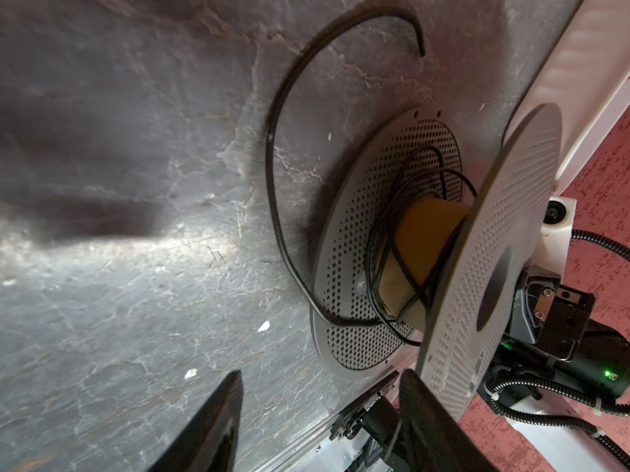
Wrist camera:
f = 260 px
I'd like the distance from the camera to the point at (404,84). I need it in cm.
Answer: 15 cm
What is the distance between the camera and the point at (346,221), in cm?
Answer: 16 cm
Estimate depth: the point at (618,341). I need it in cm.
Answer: 26 cm
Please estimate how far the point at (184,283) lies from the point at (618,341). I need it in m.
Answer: 0.40 m
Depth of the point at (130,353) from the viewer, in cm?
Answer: 12 cm
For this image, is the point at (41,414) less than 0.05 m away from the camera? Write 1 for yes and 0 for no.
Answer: 0
